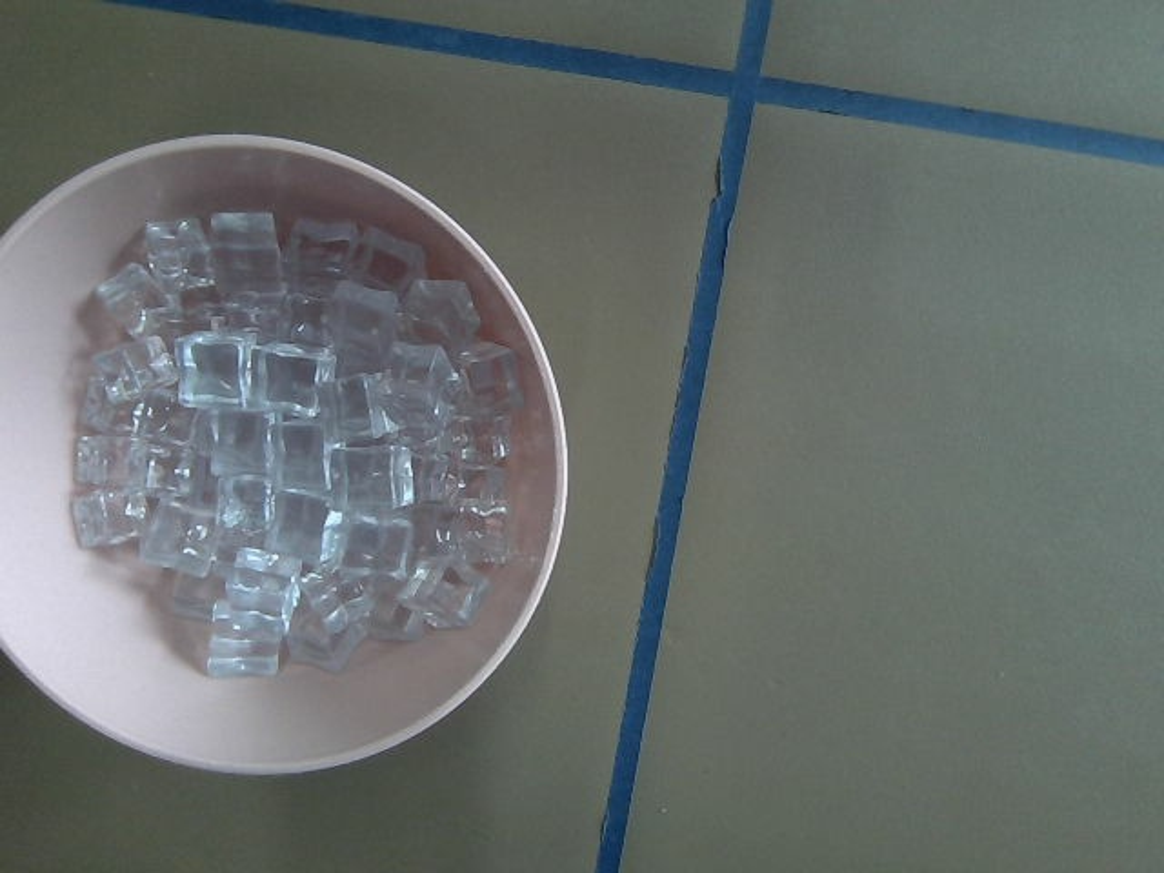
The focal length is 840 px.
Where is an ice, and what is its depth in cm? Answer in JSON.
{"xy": [106, 513], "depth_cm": 31.4}
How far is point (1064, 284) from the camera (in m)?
0.343
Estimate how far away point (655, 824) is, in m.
0.374
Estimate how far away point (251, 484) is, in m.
0.306
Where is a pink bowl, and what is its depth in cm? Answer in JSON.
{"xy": [91, 632], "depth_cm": 29.9}
